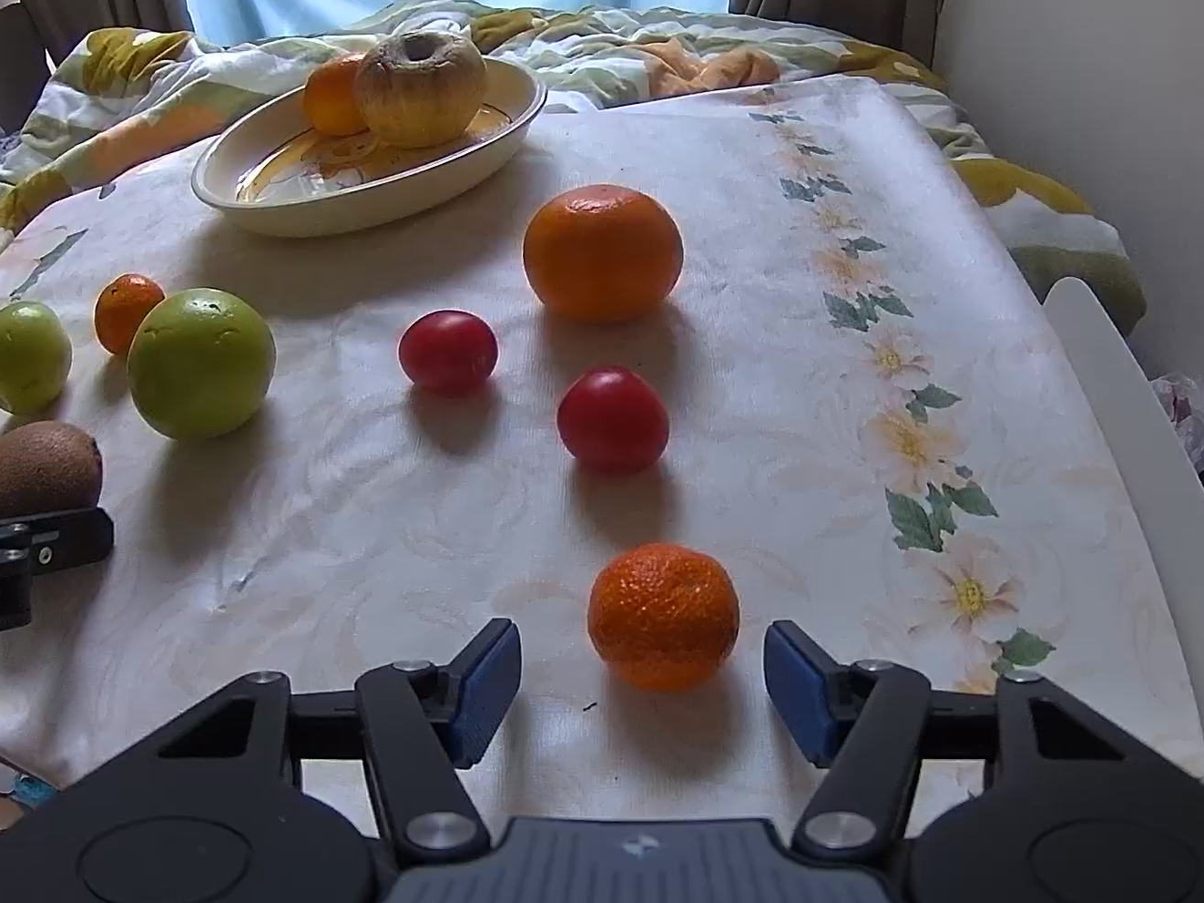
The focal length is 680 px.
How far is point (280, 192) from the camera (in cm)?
30.8
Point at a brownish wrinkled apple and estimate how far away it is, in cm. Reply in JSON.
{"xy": [423, 83], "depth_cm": 28.4}
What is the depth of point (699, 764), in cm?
14.8
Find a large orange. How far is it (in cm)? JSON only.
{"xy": [600, 251], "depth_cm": 21.7}
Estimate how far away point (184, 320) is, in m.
0.182
